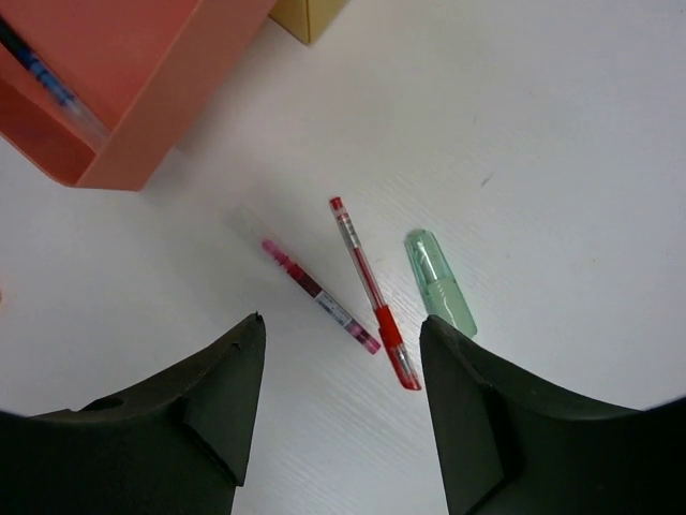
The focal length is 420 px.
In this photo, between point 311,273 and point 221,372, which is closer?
point 221,372

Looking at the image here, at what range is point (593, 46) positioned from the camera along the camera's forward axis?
314mm

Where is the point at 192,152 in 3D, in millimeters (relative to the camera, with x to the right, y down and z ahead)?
(-112, -78, 297)

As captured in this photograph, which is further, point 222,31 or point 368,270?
point 368,270

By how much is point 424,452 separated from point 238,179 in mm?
239

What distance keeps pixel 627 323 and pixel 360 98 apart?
0.26m

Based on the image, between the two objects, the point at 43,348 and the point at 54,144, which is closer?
the point at 54,144

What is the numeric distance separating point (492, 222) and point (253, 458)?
0.799ft

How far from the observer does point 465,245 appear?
1.012 feet

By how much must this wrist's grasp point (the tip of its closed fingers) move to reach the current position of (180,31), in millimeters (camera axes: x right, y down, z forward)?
(-67, -117, 23)

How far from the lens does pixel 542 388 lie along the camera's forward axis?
83mm

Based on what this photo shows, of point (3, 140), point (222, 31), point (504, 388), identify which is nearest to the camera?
point (504, 388)

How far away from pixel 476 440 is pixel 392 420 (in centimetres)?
23.1

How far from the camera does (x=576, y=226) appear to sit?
1.028ft

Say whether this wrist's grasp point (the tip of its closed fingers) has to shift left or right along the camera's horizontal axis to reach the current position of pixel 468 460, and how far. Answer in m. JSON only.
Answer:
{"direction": "right", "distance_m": 0.029}

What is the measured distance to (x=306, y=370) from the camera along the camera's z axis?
0.993ft

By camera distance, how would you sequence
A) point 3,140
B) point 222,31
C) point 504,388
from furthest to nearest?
point 3,140
point 222,31
point 504,388

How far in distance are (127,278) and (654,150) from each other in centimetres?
40.1

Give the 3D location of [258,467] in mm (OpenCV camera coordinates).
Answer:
(-66, 147, 301)

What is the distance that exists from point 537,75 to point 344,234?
187 millimetres

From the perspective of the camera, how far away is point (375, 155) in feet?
1.00

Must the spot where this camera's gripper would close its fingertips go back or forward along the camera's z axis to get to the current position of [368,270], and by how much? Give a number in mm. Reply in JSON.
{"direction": "forward", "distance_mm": 152}

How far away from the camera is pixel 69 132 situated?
0.23m

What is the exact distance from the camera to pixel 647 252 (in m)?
0.32

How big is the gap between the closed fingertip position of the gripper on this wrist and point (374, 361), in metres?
0.17

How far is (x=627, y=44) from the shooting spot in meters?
0.32

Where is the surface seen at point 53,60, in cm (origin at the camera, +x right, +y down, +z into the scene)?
(-16.3, -11.1, 22.9)
